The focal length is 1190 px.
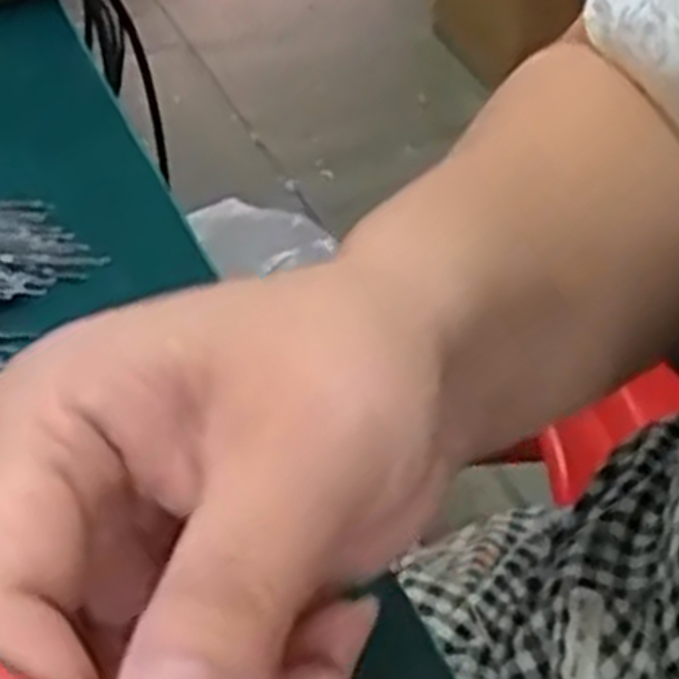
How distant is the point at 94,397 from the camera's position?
19.0 centimetres

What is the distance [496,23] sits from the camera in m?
1.89

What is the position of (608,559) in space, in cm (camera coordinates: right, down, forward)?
(8.7, 7.3, 40.0)

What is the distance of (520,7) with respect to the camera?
185.3 cm

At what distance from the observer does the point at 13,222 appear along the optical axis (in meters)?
0.37

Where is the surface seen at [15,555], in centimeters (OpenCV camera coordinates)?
(-4.8, 3.2, 17.2)

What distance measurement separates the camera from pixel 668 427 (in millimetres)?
457

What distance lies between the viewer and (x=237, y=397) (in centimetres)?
18.9

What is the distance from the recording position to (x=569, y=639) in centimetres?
37.3

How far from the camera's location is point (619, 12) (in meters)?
0.36

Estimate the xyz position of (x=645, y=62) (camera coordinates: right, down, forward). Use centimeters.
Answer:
(8.3, -7.6, 35.1)

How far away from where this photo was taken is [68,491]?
0.18 meters
